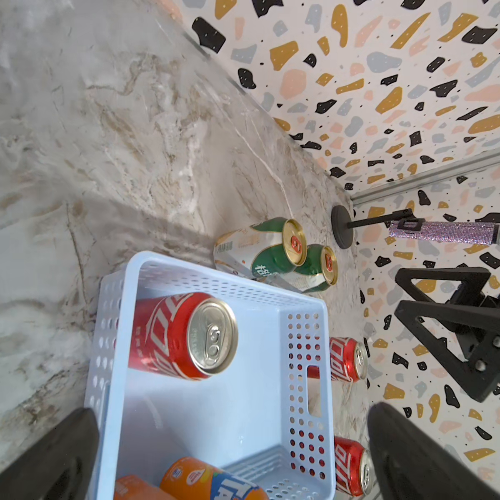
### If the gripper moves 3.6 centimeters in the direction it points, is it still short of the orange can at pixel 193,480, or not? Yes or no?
yes

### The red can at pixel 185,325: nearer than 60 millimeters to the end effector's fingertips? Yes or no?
no

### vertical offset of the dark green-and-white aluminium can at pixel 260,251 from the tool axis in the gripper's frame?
5.0 centimeters down

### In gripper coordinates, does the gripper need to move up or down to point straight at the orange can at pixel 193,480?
down

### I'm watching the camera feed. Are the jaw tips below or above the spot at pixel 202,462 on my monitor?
above

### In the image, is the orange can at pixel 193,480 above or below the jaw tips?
below

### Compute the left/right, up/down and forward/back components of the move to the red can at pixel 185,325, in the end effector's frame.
3.3 centimeters to the left, 4.1 centimeters down, 9.7 centimeters forward

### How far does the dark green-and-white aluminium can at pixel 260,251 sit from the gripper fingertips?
24.1 centimeters

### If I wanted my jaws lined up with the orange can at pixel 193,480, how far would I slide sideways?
3.5 centimeters to the left

